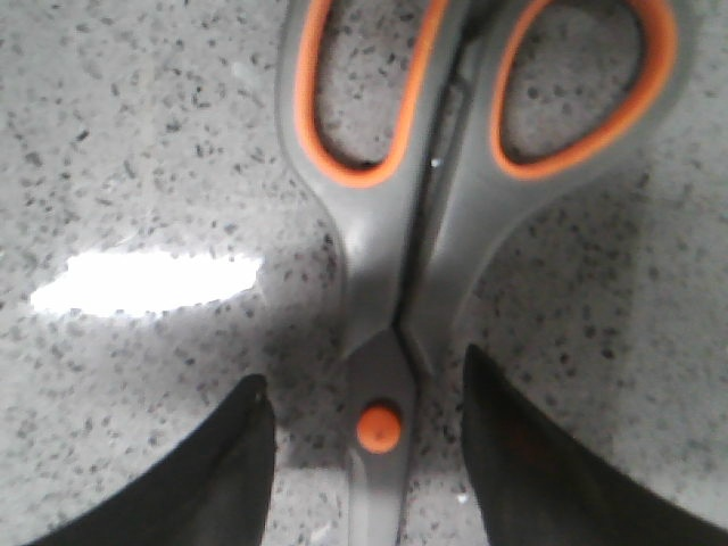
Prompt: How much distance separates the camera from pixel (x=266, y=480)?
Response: 0.095 m.

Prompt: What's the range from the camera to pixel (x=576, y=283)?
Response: 0.127 m.

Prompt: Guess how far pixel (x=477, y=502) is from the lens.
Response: 0.097 m.

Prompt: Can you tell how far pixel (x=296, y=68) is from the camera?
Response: 0.111 m.

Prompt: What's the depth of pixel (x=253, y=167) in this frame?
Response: 0.123 m.

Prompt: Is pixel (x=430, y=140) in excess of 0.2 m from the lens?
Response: No.

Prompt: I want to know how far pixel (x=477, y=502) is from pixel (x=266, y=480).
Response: 0.036 m.

